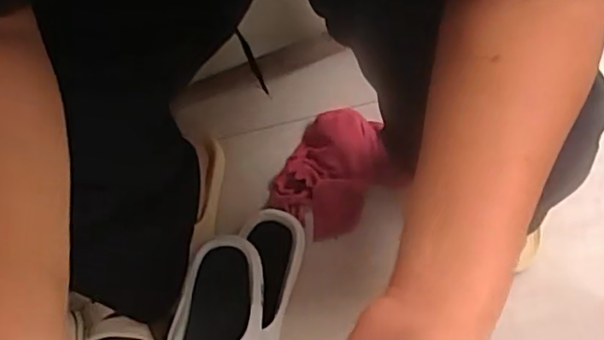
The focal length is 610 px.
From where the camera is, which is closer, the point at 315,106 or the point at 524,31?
the point at 524,31

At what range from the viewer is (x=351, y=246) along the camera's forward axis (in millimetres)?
815

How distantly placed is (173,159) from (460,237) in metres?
0.35

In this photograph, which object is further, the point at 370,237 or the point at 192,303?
the point at 370,237

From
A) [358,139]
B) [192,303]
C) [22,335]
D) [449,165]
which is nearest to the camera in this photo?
[22,335]

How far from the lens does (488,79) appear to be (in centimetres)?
30.0

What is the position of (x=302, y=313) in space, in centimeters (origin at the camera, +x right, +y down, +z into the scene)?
(0.1, 18.8, 80.5)

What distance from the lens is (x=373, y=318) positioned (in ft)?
0.89

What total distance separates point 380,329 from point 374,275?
21.04 inches

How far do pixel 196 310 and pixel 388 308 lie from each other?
461 mm

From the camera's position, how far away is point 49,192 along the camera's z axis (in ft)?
1.01

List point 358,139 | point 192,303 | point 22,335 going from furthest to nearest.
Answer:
point 358,139 → point 192,303 → point 22,335

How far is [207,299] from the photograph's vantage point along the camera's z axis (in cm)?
69.6

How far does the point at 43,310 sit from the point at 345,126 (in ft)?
1.87

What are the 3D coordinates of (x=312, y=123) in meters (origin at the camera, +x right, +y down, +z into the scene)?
(0.014, -0.063, 0.829)

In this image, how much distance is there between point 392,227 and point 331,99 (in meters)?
0.19

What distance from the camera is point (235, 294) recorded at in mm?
690

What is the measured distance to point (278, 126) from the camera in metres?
0.84

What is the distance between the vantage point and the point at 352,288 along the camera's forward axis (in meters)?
0.80

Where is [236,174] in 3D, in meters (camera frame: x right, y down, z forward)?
(-0.086, 0.006, 0.821)

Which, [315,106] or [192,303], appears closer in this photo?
[192,303]

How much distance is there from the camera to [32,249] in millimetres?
278

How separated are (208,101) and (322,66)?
0.16m
